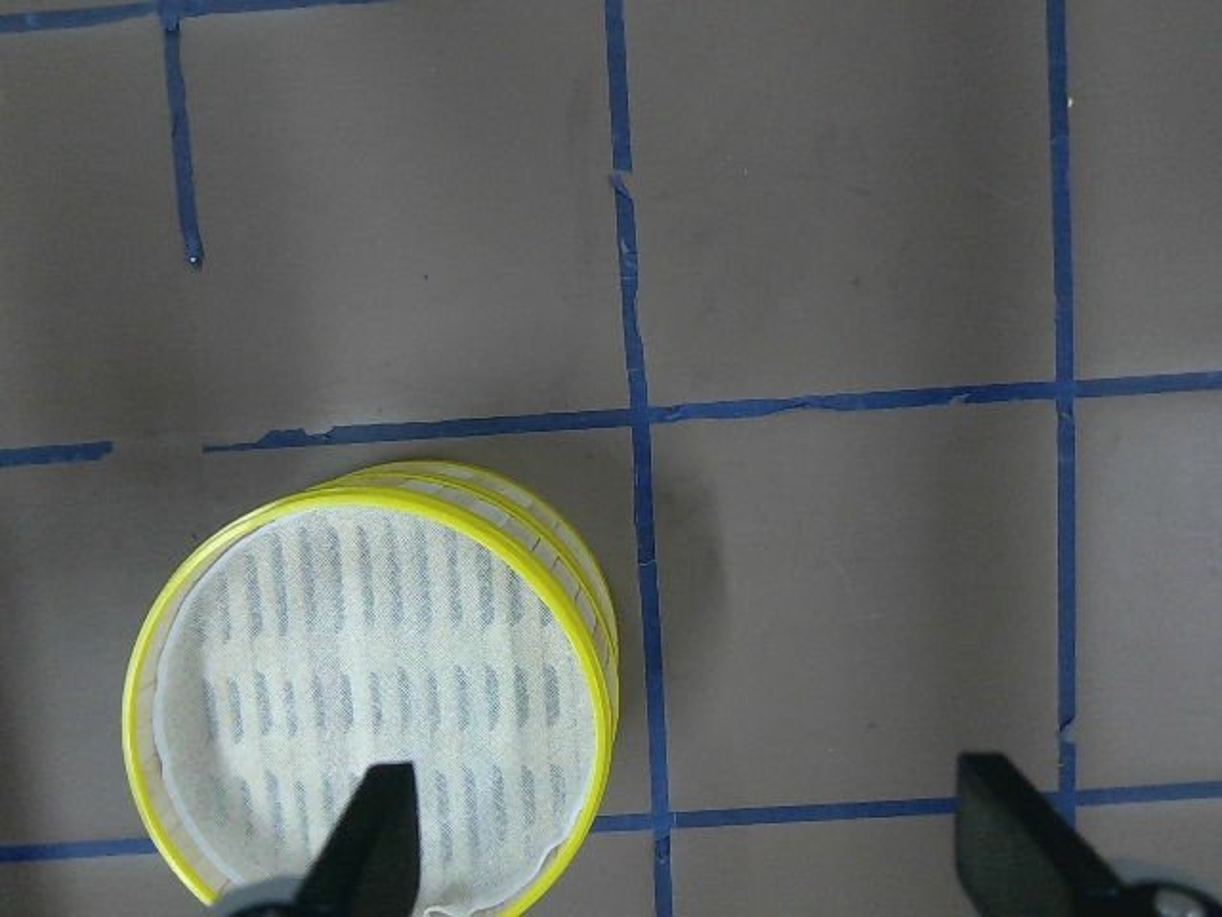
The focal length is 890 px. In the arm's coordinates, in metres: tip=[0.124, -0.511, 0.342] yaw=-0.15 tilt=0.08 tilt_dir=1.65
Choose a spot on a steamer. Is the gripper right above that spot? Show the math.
Steamer: pixel (361, 690)
Going straight down, the gripper lands at: (649, 539)
Offset right in the picture: about -0.142 m
Offset up in the picture: about -0.060 m
Picture right, in the arm's axes = (cos(yaw), sin(yaw)) = (cos(-0.15), sin(-0.15)) = (0.989, -0.149)
Picture up, in the arm's axes = (-sin(yaw), cos(yaw)) = (0.149, 0.989)
Move = offset right * picture right + offset up * picture up = -0.142 * (0.989, -0.149) + (-0.060) * (0.149, 0.989) = (-0.149, -0.038) m
Goal = tip + move = (0.124, -0.511) + (-0.149, -0.038) = (-0.025, -0.549) m
Distance to move = sqrt((-0.149)^2 + (-0.038)^2) = 0.154 m
Lined up (within 0.02 m)? 0.154 >= 0.02, so no
